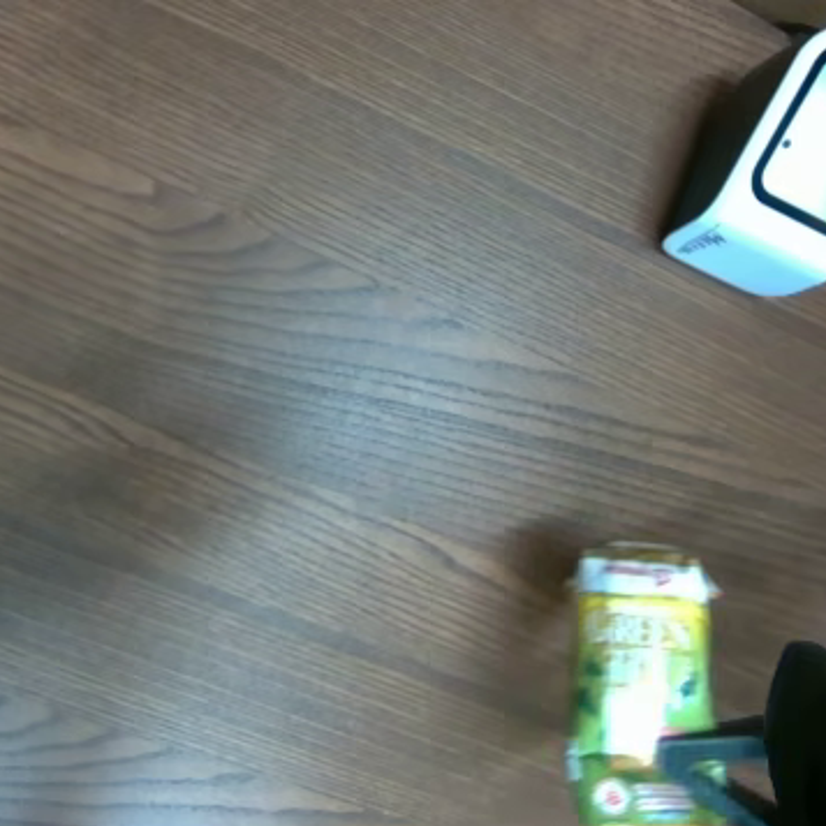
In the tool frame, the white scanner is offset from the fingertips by 0.236 metres right, 0.021 metres up and 0.344 metres forward.
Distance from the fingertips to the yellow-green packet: 0.287 metres.
